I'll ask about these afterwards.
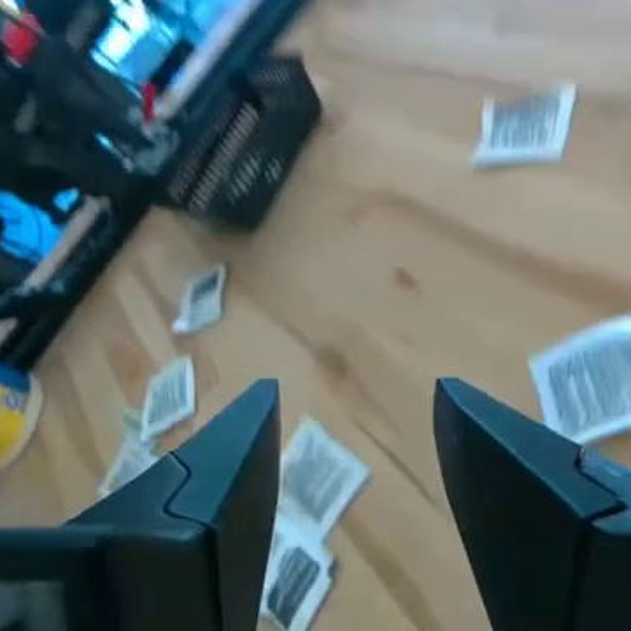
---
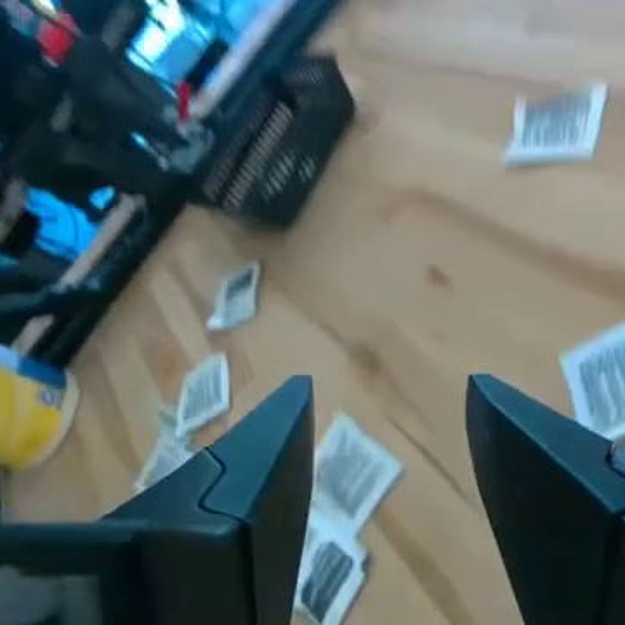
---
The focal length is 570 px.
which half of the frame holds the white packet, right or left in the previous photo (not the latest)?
right
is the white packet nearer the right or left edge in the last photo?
right
